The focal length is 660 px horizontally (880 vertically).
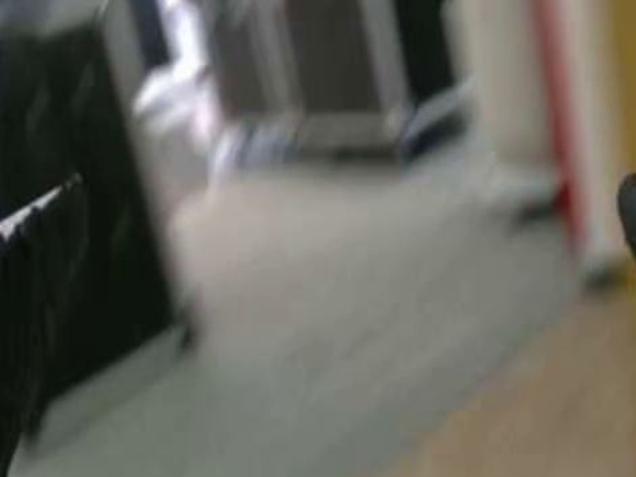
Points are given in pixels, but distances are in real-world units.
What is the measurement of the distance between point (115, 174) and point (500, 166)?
3.182ft

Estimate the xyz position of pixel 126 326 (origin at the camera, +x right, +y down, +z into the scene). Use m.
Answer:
(-0.495, 0.169, 1.677)

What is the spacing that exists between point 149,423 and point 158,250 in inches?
12.83

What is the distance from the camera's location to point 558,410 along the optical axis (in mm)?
1148

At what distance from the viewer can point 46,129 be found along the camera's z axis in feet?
4.874

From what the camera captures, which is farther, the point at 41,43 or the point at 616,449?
the point at 41,43

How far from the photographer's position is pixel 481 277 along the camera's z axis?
1.682 meters

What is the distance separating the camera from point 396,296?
1760 millimetres

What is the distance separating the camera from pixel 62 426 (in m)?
1.597

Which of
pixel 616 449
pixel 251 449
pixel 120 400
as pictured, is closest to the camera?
pixel 616 449

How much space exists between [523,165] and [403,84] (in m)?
0.831

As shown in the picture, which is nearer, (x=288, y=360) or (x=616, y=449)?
(x=616, y=449)

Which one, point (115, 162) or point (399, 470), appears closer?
point (399, 470)

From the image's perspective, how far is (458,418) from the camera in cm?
122.7

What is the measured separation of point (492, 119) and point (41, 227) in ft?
5.355

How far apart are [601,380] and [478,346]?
290mm

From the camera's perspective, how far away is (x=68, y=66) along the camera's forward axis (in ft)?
5.028

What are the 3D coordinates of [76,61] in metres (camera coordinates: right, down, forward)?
(-0.582, -0.318, 1.544)

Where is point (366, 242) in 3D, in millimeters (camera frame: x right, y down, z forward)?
(154, 9, 2151)

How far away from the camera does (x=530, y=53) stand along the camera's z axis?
1498mm

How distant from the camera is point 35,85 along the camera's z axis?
1.474 m

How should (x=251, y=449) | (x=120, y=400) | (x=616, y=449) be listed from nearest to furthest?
1. (x=616, y=449)
2. (x=251, y=449)
3. (x=120, y=400)

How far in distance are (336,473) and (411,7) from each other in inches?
59.39
